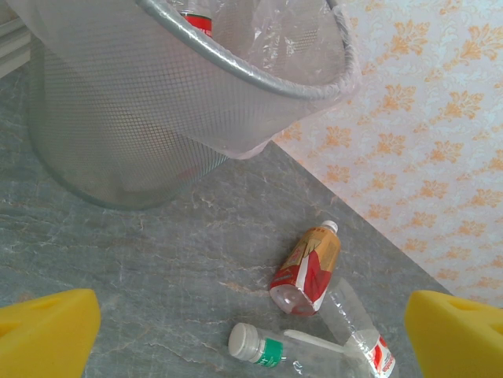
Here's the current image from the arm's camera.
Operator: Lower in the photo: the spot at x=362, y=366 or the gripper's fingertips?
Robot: The spot at x=362, y=366
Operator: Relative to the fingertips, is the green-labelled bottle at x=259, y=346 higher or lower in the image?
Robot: Lower
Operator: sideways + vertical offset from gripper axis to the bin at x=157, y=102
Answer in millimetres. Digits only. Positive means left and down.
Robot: (62, -35)
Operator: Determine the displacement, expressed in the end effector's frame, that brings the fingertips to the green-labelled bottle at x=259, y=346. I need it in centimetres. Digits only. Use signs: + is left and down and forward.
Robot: (-1.0, 25.7, 18.2)
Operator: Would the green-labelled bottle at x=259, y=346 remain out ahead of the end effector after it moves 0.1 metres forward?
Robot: Yes
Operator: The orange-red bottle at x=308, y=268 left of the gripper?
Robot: No
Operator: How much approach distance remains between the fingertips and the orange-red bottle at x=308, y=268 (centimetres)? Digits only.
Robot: 28.1
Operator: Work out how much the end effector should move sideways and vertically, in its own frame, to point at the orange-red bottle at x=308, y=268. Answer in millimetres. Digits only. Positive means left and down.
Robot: (-82, 223)
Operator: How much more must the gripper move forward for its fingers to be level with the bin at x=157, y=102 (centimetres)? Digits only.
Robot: 13.6
